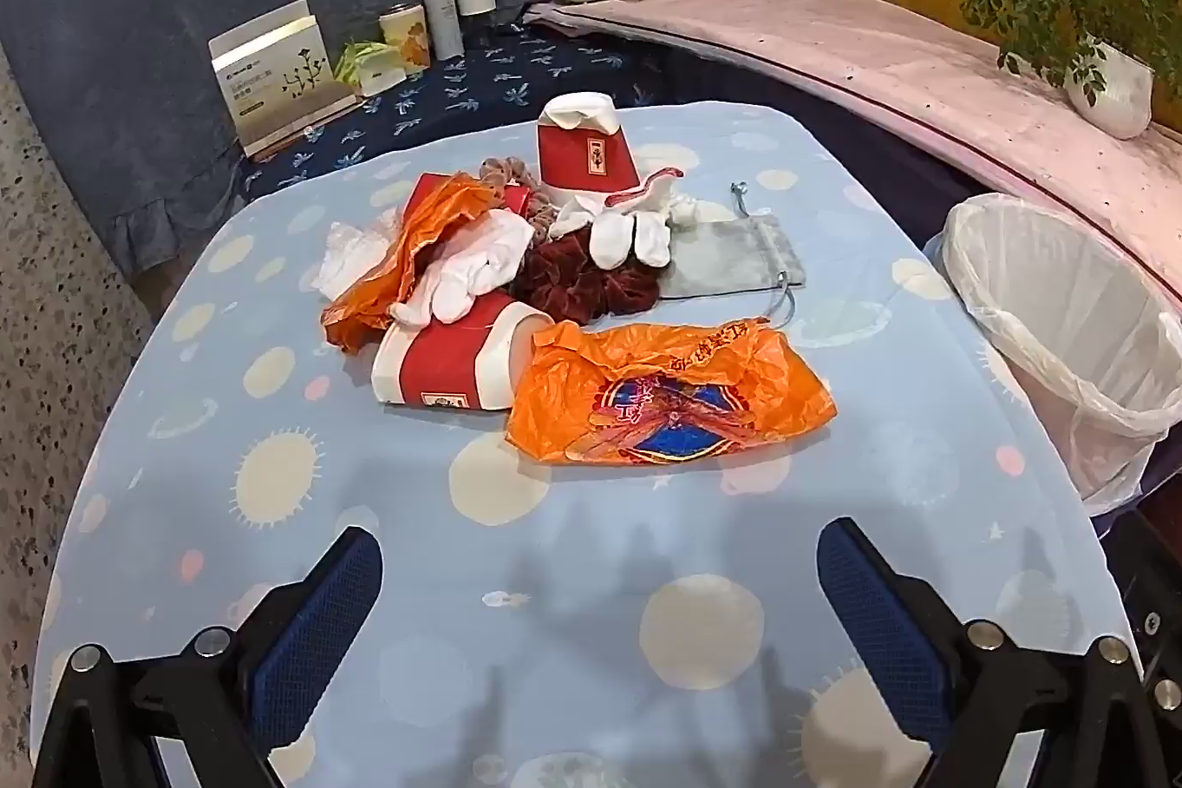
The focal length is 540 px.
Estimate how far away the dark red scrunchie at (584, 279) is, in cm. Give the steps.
Physical size ≈ 7.2 cm
Opposite edges: (528, 251), (638, 312)
Apparent size = √((638 − 528)² + (312 − 251)²) = 126 px
Distance from the camera = focal length × physical size ÷ apparent size = 540 × 7.2 ÷ 126 = 30.9 cm
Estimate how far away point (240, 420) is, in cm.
29.3
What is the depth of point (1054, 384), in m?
0.228
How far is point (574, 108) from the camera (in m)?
0.339
